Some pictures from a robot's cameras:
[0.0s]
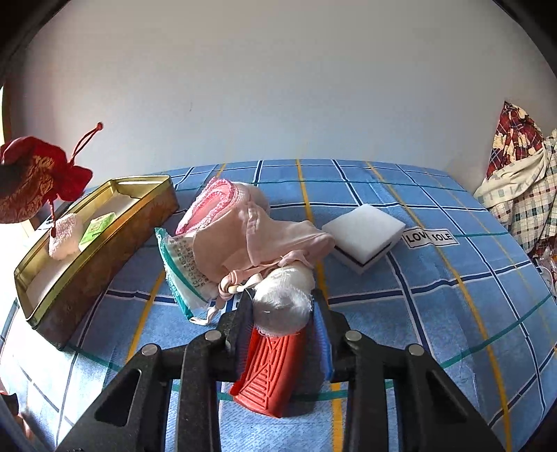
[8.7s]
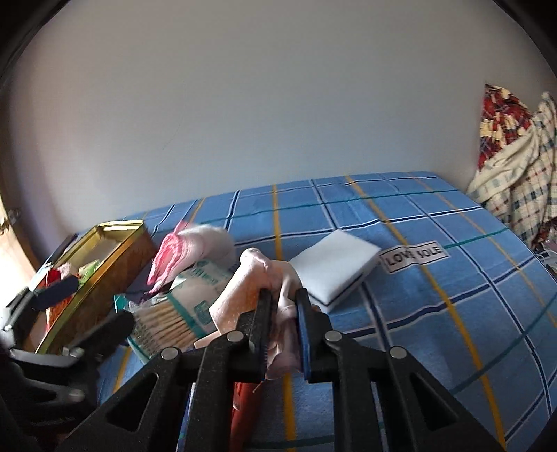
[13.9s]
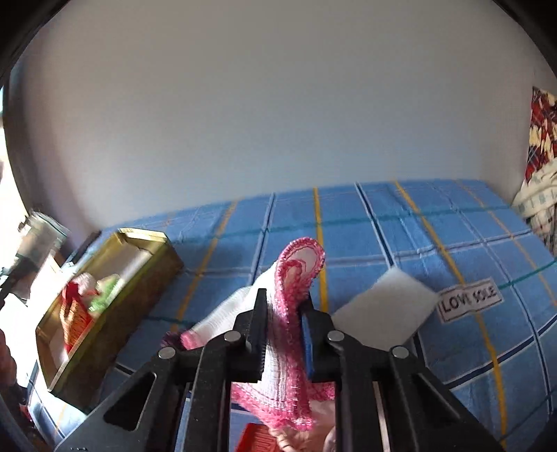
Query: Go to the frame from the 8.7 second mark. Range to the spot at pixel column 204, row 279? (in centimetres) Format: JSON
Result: {"answer_cm": 16.4}
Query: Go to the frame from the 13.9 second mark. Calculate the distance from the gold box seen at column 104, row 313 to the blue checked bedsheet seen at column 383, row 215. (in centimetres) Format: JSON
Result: {"answer_cm": 37.9}
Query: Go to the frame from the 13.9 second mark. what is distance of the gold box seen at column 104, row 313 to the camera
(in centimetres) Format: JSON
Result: {"answer_cm": 16.4}
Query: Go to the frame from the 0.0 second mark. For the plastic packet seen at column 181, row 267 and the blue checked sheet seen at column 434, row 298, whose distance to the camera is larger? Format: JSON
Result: {"answer": "blue checked sheet"}
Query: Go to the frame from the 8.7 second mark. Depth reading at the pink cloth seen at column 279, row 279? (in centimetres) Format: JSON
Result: {"answer_cm": 11.6}
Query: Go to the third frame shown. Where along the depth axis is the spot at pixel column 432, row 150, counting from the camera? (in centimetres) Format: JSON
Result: {"answer_cm": 31.1}
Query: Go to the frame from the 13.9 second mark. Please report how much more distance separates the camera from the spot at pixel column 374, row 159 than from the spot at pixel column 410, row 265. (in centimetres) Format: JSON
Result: {"answer_cm": 14.2}
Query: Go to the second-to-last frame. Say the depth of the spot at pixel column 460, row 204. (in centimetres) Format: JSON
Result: {"answer_cm": 28.5}
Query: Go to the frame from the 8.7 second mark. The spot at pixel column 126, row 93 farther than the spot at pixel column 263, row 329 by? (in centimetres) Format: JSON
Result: {"answer_cm": 20.9}
